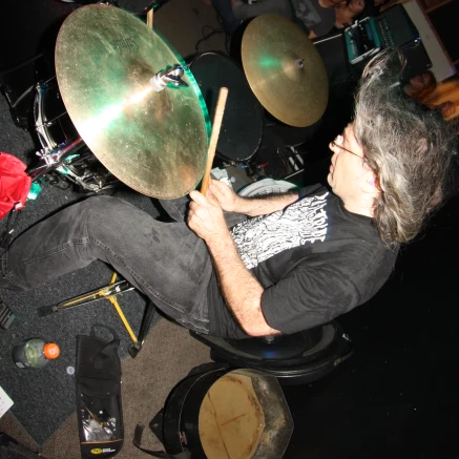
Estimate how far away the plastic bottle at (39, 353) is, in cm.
205.5
